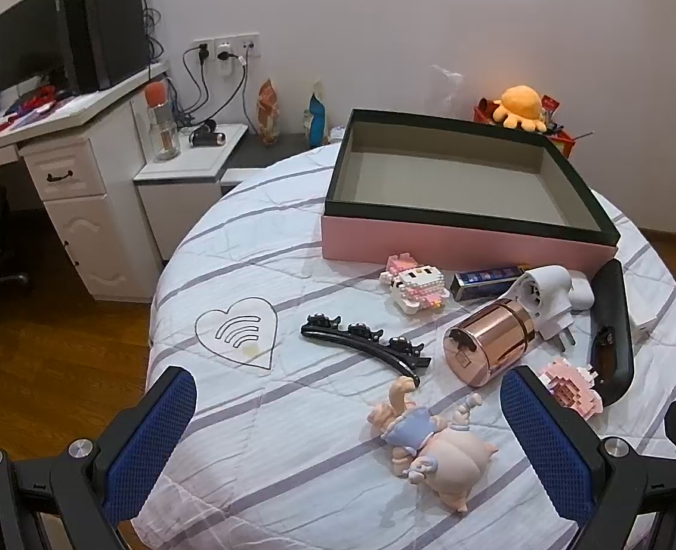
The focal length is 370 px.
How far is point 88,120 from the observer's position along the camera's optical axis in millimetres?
779

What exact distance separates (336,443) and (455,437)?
71 millimetres

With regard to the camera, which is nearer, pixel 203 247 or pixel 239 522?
pixel 239 522

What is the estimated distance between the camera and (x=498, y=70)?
1.072 meters

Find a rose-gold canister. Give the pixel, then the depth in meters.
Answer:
(488, 343), 0.218 meters

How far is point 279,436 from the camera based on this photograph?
0.211 meters

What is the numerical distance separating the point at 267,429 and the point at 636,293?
13.61 inches

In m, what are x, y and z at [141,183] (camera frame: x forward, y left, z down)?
(1.031, 0.629, -0.286)

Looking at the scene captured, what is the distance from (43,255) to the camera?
4.683 ft

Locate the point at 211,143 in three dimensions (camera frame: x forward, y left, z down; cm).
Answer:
(112.8, 42.6, -43.7)

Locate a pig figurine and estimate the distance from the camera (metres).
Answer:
(429, 444), 0.186 metres

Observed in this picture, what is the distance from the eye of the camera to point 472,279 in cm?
29.1

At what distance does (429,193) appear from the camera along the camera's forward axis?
406 mm

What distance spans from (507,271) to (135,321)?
1.261 meters

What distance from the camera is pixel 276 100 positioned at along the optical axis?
3.904 feet

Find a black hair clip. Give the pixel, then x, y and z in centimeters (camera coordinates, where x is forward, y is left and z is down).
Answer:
[361,342], at (25.6, -1.7, 4.7)

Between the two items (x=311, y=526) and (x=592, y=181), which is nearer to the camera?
(x=311, y=526)

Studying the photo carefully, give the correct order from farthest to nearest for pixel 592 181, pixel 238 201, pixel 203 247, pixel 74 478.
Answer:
1. pixel 592 181
2. pixel 238 201
3. pixel 203 247
4. pixel 74 478

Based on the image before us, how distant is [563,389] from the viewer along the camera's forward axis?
0.208m

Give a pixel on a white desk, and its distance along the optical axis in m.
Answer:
[56, 127], 0.721 m

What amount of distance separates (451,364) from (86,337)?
134.2 cm
